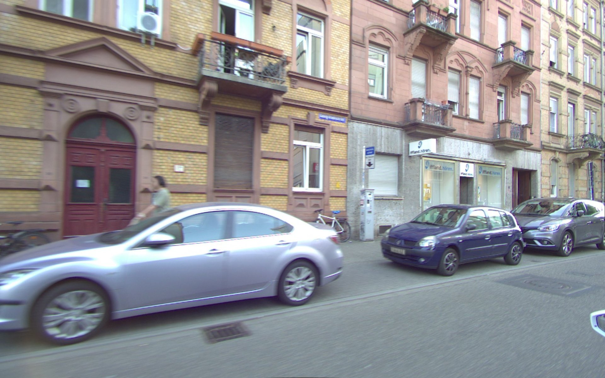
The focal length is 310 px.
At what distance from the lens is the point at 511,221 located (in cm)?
788

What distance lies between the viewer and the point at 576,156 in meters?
19.8

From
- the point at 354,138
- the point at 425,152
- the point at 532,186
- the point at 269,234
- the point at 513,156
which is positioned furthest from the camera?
the point at 532,186

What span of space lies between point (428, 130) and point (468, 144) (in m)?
3.39

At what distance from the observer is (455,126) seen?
13.9m

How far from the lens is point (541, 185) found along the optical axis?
1772 cm

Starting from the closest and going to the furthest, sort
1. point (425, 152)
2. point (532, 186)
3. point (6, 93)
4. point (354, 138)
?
point (6, 93), point (354, 138), point (425, 152), point (532, 186)

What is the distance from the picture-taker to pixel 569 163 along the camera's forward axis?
65.2 ft

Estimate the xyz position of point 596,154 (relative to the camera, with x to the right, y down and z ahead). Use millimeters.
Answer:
(19891, -2390, 21159)

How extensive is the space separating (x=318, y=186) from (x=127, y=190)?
5.68 meters

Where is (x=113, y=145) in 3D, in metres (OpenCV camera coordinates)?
(-4.79, -1.11, 7.76)

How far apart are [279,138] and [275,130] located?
10.6 inches

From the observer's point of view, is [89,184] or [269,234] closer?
[269,234]

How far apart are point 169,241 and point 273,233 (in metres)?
1.96

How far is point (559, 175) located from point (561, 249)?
1299 centimetres

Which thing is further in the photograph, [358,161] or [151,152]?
[358,161]

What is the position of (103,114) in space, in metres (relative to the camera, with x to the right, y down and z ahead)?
(-4.99, -1.84, 7.68)

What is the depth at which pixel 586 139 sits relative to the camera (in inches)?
709

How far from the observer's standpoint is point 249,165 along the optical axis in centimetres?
940

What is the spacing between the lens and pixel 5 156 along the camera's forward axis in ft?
21.6

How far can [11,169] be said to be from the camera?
6665 mm

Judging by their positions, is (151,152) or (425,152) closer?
(151,152)

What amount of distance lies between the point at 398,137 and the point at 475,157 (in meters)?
5.05
